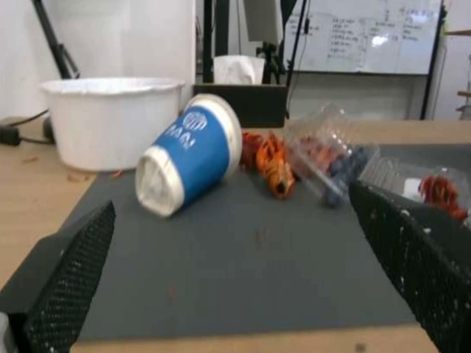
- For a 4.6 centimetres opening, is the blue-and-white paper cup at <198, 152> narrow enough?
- no
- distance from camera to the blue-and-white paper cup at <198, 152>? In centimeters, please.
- roughly 31.4 centimetres
